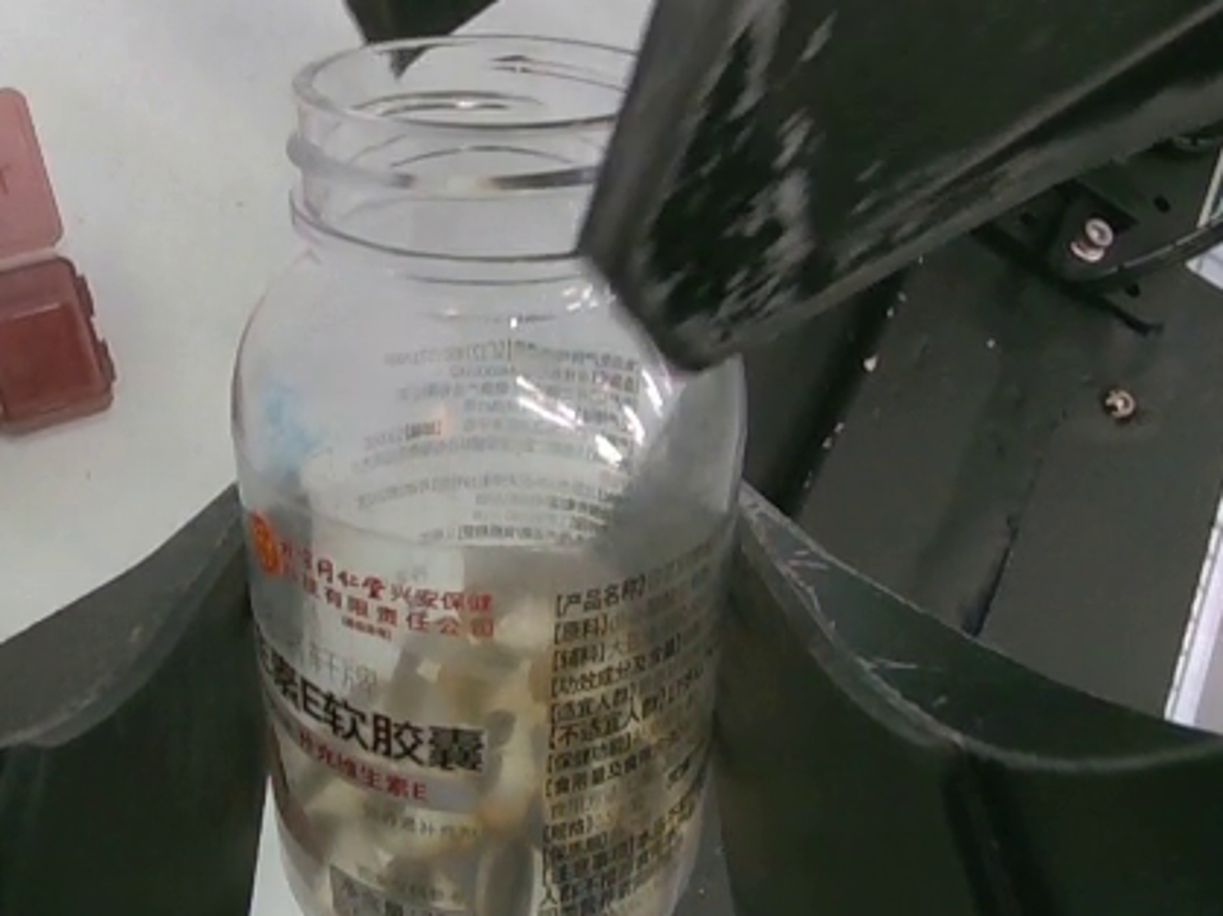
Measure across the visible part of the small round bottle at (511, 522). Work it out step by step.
True size ≈ 4.5 cm
Endpoints: (249, 522), (731, 522)
Apparent size = 731 − 249 = 482 px
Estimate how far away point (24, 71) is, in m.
0.315
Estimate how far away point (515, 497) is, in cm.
9.4
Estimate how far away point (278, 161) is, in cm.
32.4
